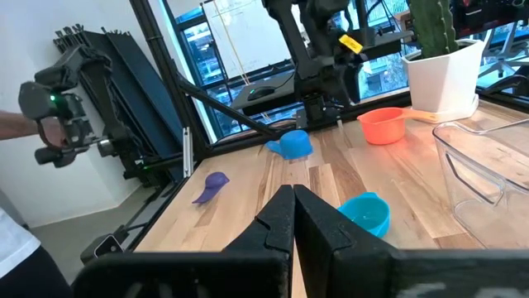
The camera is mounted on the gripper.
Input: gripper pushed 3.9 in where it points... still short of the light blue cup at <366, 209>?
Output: yes
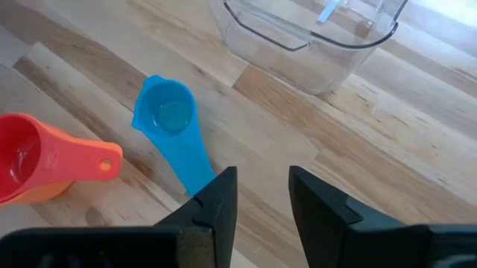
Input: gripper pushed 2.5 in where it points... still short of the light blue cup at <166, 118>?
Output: yes
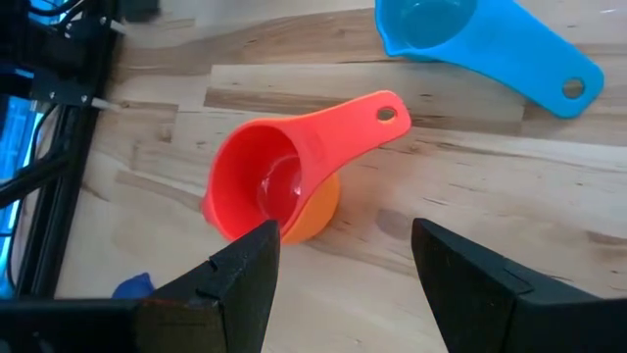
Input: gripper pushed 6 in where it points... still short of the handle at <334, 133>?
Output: no
